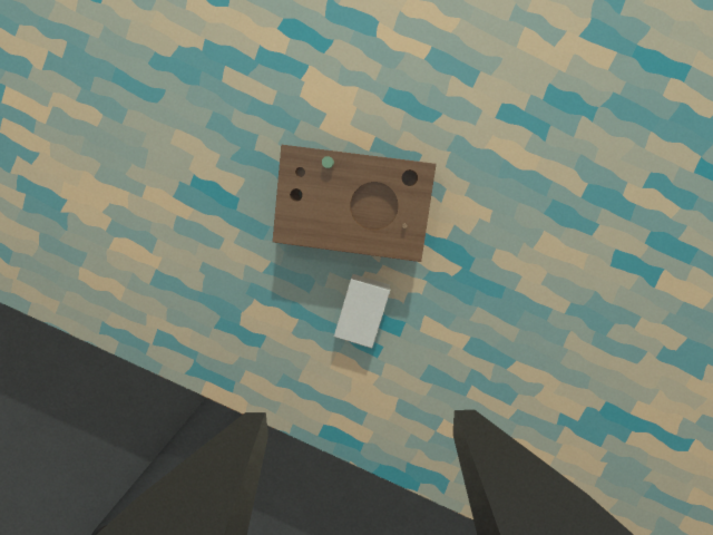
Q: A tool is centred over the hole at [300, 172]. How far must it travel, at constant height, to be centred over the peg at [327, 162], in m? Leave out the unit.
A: 0.028
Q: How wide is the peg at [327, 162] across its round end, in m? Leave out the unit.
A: 0.010
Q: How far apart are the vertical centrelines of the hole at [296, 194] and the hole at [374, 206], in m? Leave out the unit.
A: 0.075
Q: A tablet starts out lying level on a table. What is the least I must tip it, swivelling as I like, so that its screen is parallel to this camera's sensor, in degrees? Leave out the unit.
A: 11
